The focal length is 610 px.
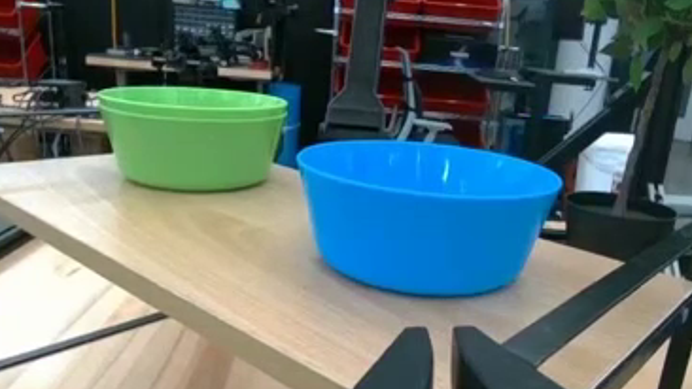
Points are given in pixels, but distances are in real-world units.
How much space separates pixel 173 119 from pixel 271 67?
11.291 feet

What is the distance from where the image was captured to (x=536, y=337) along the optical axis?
7.47 inches

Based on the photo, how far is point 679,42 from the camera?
1.907 ft

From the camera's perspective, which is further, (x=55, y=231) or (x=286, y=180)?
(x=286, y=180)

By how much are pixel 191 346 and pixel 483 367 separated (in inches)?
18.68

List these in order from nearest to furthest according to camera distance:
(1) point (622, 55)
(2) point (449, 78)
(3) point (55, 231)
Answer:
1. (3) point (55, 231)
2. (1) point (622, 55)
3. (2) point (449, 78)

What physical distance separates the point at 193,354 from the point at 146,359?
3.7 centimetres

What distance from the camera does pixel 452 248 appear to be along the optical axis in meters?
0.235

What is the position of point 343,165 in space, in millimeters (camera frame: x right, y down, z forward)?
(-1, -14, 315)

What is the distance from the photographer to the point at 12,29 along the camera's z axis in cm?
378.9

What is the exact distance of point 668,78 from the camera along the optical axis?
621 millimetres

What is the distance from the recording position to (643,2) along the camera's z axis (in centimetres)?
56.9

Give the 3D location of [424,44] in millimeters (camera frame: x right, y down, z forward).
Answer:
(481, -898, 3773)

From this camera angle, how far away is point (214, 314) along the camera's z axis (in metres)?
0.223

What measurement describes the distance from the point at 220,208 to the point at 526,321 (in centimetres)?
19.5

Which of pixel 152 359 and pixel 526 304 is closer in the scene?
pixel 526 304

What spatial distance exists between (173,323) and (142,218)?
0.256 metres

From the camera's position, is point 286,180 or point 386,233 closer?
point 386,233

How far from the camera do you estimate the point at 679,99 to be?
25.34 inches

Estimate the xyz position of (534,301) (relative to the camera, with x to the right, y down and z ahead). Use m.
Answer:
(0.080, 0.045, 0.251)

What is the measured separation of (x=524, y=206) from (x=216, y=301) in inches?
4.89

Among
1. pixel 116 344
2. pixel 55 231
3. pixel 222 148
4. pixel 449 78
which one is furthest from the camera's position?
pixel 449 78

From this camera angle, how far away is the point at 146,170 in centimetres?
38.3
